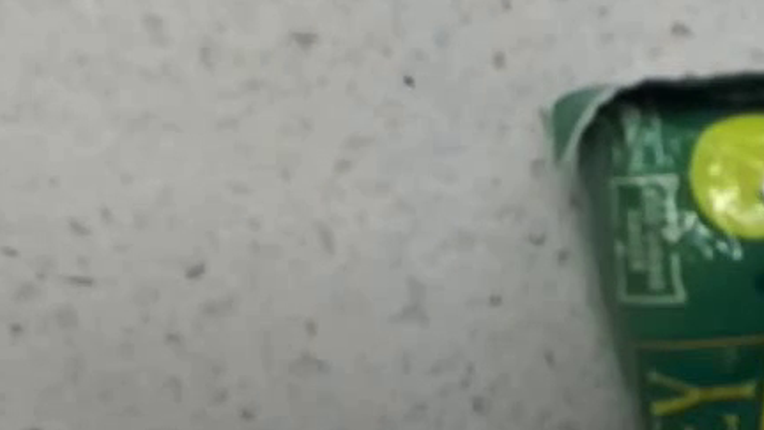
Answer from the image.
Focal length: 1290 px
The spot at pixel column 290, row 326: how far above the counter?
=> ~0 mm
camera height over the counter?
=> ~163 mm
